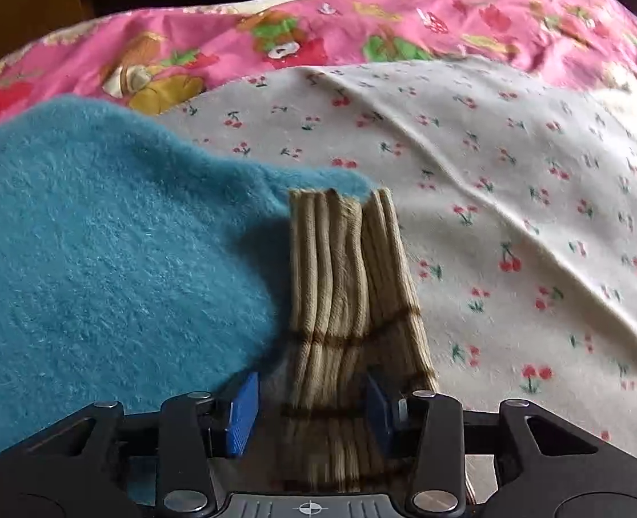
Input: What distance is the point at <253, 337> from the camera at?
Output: Roughly 15.5 cm.
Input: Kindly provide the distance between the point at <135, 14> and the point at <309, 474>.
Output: Straight line: 43.1 cm.
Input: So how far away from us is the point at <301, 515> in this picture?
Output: Roughly 5.3 cm.
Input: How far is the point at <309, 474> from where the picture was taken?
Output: 14.1 cm.
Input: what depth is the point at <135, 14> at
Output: The depth is 35.3 cm.
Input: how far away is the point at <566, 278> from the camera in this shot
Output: Approximately 19.5 cm.
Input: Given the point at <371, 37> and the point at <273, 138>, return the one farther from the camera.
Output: The point at <371, 37> is the farther one.
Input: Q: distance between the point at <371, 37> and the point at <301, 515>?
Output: Approximately 42.0 cm.
